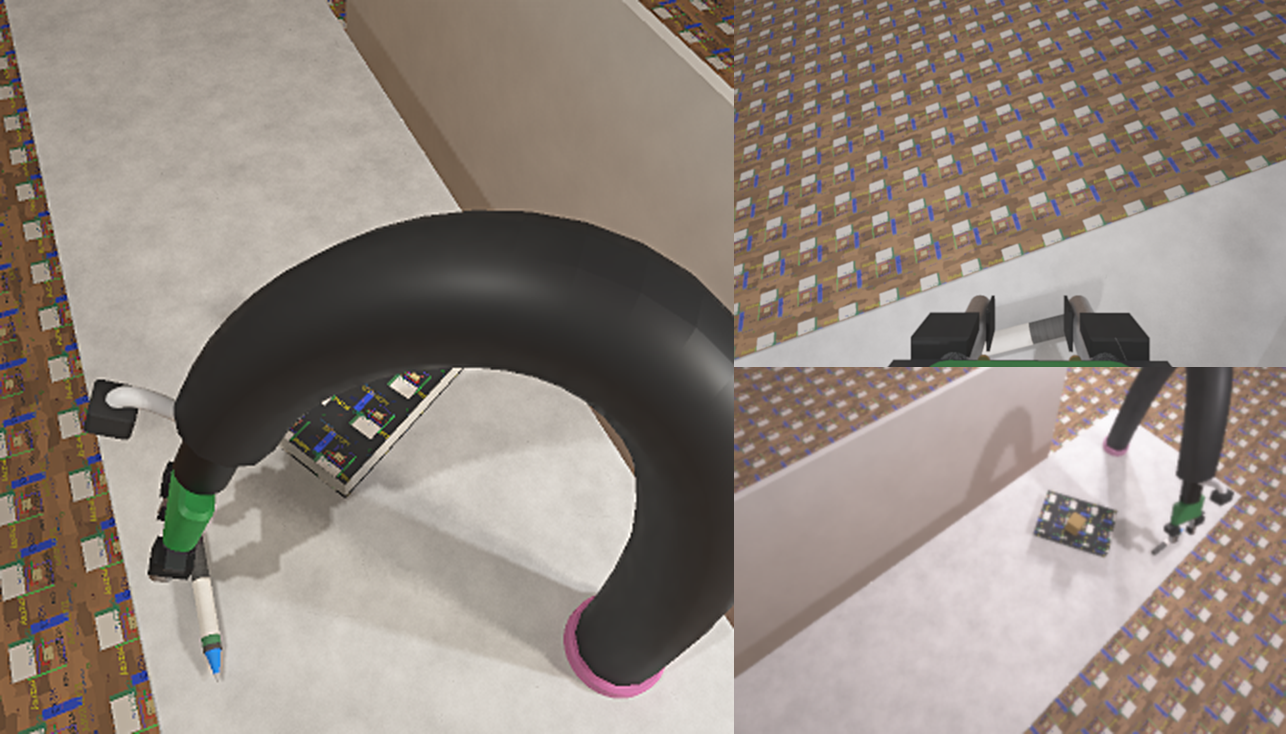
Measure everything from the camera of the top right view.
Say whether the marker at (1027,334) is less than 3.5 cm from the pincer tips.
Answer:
no
